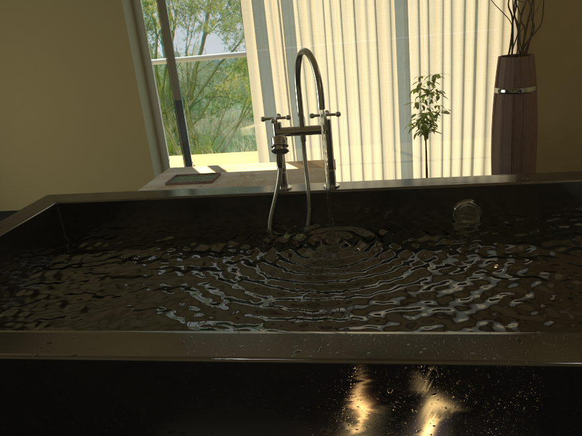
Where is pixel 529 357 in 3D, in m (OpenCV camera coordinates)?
(0.39, 0.23, 0.95)

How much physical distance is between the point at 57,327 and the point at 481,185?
4.20 feet

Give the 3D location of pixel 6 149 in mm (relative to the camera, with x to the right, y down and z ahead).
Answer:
(-2209, -535, 4637)

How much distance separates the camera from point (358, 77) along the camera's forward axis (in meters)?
3.91

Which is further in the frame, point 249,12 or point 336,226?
point 249,12

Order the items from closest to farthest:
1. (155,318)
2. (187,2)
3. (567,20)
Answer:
1. (155,318)
2. (567,20)
3. (187,2)

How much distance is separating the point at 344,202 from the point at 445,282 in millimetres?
549

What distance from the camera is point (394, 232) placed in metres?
1.84

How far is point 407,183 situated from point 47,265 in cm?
118

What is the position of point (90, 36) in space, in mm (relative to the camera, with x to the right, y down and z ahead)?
(-1415, -1278, 4196)

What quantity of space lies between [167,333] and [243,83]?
335 cm

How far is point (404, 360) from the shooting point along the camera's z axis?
3.22ft

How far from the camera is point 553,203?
1808 millimetres

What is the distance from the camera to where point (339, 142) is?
409cm

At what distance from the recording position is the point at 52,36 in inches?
167

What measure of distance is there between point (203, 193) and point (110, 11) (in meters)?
2.63

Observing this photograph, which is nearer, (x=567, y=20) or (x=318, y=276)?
(x=318, y=276)

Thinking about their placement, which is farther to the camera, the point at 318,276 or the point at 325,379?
the point at 318,276

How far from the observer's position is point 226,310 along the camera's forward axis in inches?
57.3

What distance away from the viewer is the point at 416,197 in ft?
6.18

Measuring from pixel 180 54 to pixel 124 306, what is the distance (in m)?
3.12

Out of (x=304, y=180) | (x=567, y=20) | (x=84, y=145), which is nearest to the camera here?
(x=304, y=180)

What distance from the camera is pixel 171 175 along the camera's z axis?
12.3 ft
